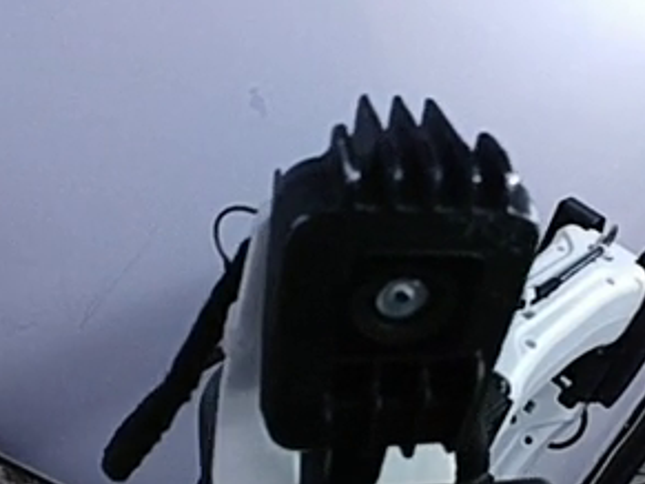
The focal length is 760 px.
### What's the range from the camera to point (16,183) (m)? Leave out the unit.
0.667

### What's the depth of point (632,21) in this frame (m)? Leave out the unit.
0.664

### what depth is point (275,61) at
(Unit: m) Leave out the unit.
0.658

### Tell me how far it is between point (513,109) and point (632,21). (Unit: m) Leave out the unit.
0.149

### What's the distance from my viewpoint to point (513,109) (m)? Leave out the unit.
0.677

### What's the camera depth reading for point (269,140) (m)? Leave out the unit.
0.671

